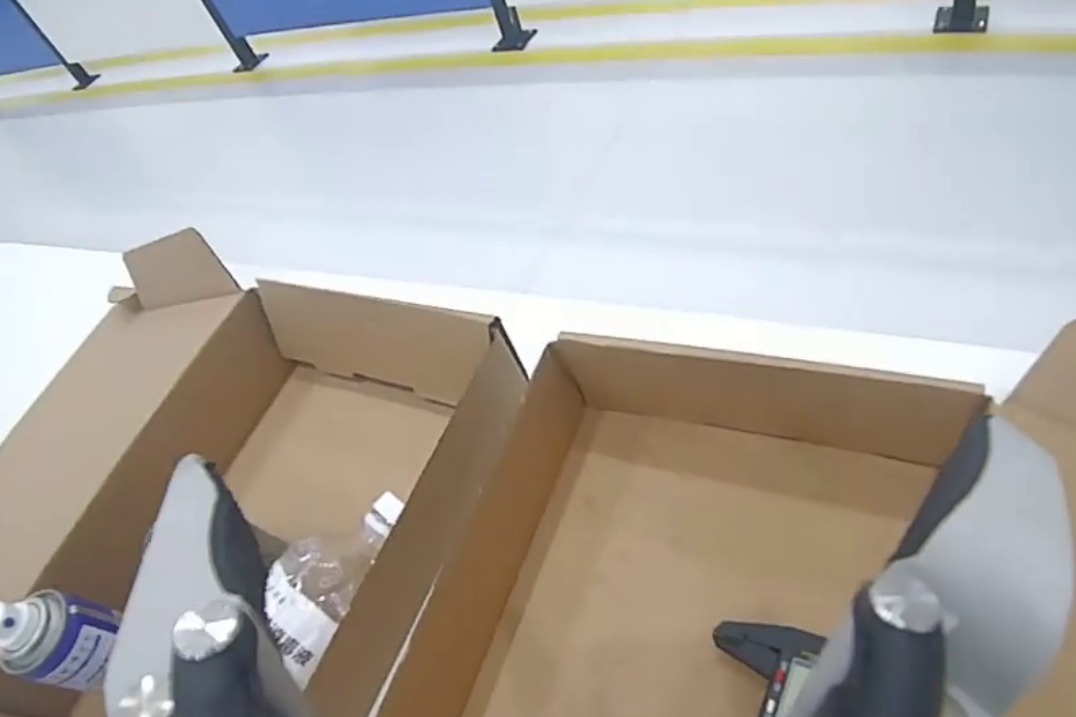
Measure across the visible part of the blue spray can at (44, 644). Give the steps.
Physical span ≈ 4.6 cm
Opposite edges: (33, 682), (60, 591)
Apparent span = √((60 − 33)² + (682 − 591)²) = 95 px
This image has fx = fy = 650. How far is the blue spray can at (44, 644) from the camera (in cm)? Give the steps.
Distance = focal length × physical span ÷ apparent span = 650 × 4.6 ÷ 95 = 31.5 cm
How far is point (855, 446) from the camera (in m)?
0.34
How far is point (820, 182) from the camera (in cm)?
163.1
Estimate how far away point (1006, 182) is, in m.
1.47
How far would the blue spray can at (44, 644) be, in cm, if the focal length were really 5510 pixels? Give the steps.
Distance = focal length × physical span ÷ apparent span = 5510 × 4.6 ÷ 95 = 266.8 cm
